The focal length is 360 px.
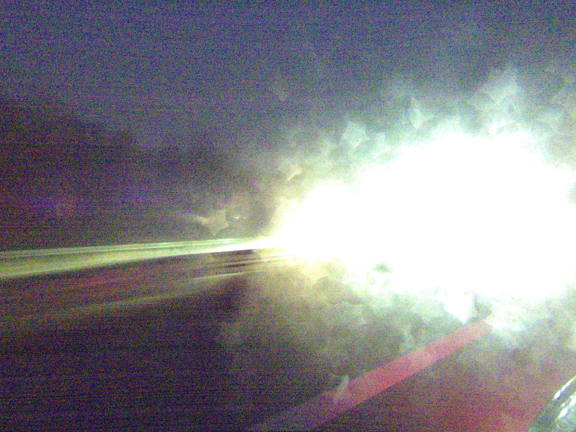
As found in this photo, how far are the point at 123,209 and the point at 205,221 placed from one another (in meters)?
7.13

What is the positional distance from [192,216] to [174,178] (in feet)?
17.8

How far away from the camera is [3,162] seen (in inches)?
815

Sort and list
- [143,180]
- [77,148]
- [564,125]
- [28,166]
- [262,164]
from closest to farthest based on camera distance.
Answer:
[564,125] → [28,166] → [77,148] → [143,180] → [262,164]

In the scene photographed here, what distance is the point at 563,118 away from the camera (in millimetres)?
2304

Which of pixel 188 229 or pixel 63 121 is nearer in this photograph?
pixel 63 121

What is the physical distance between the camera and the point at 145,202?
30.0m

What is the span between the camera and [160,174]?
3079 centimetres

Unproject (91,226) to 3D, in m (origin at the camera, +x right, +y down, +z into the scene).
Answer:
(-15.06, 0.81, 27.14)

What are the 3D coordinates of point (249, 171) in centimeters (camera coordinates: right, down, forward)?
(-438, -481, 4006)

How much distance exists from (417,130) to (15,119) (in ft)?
90.3

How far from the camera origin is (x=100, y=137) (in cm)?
3020

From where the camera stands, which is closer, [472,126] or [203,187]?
[472,126]

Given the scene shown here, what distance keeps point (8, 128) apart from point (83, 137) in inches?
160

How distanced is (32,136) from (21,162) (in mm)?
2399

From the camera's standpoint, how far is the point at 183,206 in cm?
3629

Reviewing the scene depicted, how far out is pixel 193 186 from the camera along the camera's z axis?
33442 mm

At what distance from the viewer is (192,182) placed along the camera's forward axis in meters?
31.9

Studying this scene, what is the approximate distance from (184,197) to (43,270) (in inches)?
1055

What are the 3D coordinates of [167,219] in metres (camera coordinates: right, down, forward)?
(-11.41, 0.35, 33.64)

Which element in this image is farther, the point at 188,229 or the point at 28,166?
the point at 188,229

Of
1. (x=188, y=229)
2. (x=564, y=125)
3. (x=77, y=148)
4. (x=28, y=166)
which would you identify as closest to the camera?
(x=564, y=125)

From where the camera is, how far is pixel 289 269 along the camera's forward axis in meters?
9.97
